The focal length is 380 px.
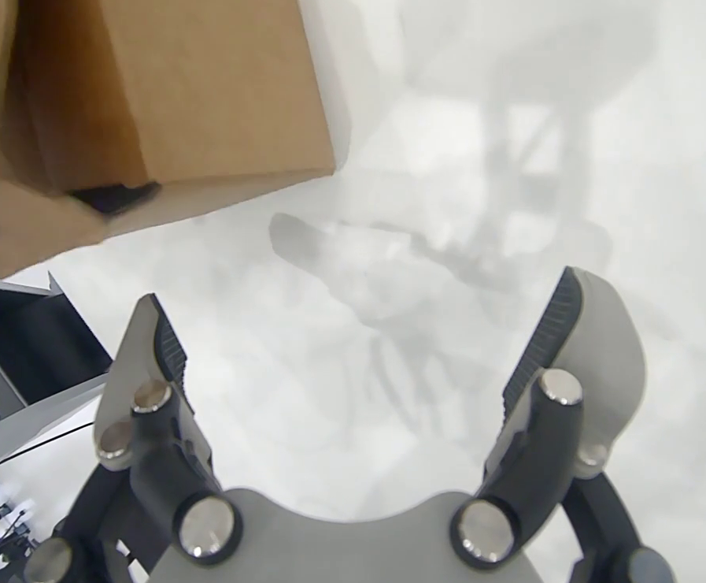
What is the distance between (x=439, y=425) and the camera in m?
0.180

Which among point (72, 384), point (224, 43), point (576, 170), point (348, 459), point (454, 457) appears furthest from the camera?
point (72, 384)

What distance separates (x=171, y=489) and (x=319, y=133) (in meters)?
0.115

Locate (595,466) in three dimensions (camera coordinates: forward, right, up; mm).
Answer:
(75, 48, -34)

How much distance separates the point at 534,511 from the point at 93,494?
0.277 feet

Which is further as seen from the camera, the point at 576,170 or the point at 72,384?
the point at 72,384

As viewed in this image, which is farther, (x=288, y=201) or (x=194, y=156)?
(x=288, y=201)

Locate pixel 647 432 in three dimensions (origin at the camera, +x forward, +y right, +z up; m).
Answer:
(0.141, 0.109, -0.052)

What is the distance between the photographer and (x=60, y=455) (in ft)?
8.486

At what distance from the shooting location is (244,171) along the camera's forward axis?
0.302 feet

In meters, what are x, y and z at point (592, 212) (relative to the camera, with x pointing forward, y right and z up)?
(0.119, 0.077, 0.025)

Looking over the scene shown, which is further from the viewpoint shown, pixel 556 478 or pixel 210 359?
pixel 210 359

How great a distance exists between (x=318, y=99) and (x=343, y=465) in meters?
0.190

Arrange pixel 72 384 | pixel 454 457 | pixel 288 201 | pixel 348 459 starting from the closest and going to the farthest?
1. pixel 288 201
2. pixel 454 457
3. pixel 348 459
4. pixel 72 384

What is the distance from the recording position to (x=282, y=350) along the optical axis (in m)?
0.202

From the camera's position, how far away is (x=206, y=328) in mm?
222

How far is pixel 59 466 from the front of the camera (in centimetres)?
270.2

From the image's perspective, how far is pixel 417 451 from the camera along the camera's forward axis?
0.630 feet

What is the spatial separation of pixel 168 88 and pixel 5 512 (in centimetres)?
581.5

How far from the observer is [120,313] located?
0.254m

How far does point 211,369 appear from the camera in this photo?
0.235m

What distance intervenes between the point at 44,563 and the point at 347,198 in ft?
0.441

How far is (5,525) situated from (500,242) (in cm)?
591.7
